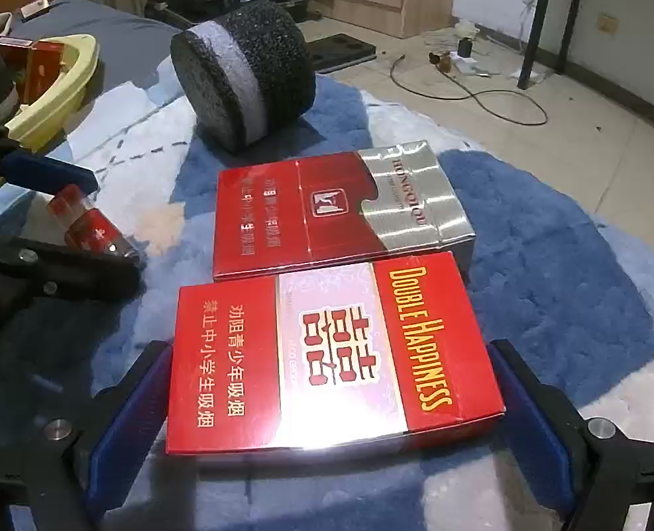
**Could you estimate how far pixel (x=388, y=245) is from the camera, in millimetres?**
136mm

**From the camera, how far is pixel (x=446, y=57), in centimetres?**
143.6cm

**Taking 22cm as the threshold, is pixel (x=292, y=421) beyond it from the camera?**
nope

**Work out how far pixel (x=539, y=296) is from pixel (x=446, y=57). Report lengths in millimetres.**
1588mm

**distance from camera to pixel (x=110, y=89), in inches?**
10.6in

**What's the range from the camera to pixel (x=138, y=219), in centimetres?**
18.3cm

